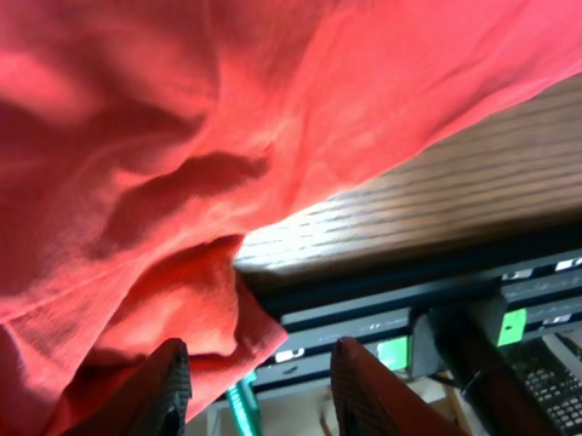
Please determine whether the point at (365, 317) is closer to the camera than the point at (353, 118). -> No
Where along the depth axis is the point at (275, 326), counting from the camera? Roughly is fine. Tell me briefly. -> The depth at the point at (275, 326) is 0.18 metres.
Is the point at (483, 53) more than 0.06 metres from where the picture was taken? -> Yes
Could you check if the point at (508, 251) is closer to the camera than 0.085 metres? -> No
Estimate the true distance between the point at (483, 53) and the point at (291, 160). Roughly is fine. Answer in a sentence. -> Between the point at (483, 53) and the point at (291, 160), the distance is 0.08 metres.
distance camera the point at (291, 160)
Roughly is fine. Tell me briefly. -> The depth at the point at (291, 160) is 0.16 metres.
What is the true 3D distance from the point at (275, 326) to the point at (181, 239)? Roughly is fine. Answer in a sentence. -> distance from the point at (275, 326) to the point at (181, 239) is roughly 0.06 metres
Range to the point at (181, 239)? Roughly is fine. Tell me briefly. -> The point at (181, 239) is at a depth of 0.14 metres.
